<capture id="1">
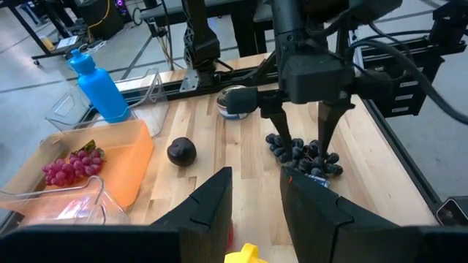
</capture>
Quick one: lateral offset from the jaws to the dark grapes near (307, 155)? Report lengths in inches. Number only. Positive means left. -4.5
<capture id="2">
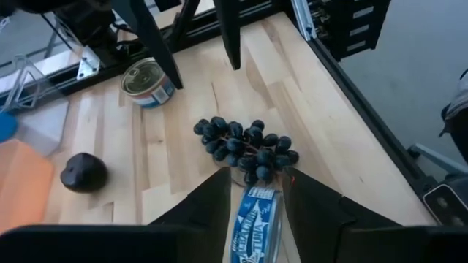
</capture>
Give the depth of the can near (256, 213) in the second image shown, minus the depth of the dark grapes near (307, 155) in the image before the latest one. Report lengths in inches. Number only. -8.5
